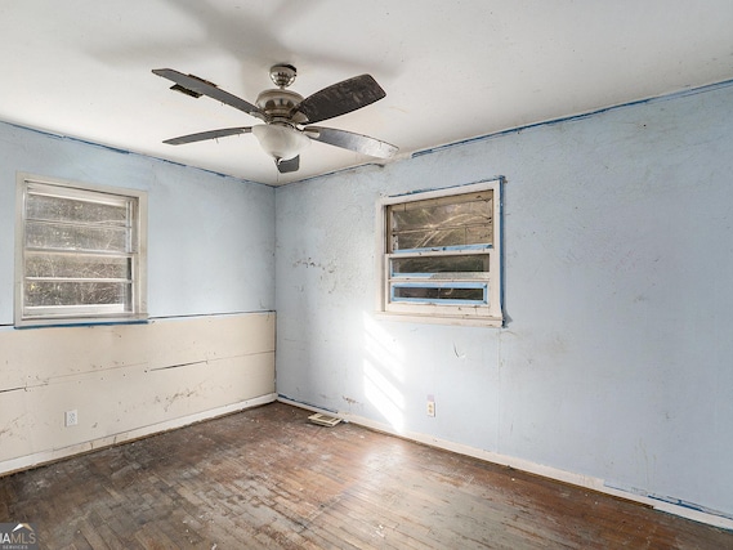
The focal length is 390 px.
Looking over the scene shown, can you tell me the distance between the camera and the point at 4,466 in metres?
2.71

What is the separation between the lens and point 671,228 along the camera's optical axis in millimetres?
2280

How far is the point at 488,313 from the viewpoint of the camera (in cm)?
295

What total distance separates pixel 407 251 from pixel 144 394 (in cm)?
264

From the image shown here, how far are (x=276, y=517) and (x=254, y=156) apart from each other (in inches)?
110

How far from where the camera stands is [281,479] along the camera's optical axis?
269cm

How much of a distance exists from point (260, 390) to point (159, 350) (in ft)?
4.04

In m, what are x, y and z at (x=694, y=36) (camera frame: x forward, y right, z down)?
(1.76, 1.50, -1.09)

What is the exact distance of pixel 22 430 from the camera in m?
2.79

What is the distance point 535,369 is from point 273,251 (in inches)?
120

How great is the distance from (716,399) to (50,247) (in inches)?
181

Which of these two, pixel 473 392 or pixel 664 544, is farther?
pixel 473 392

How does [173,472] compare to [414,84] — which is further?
[173,472]

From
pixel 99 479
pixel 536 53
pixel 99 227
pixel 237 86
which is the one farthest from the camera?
pixel 99 227

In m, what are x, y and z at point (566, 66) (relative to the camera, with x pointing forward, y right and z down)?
(2.02, 1.05, -1.09)

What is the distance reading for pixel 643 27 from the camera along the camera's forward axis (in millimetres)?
1705

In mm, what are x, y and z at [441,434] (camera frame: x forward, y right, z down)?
(3171, 613, 1311)

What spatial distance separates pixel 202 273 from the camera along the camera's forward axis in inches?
152

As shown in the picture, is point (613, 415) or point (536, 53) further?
point (613, 415)

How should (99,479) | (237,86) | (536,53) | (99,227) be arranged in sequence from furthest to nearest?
(99,227), (99,479), (237,86), (536,53)

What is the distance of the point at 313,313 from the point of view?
4.14m

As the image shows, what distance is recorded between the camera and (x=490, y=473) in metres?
2.75

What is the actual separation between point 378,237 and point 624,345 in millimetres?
2064
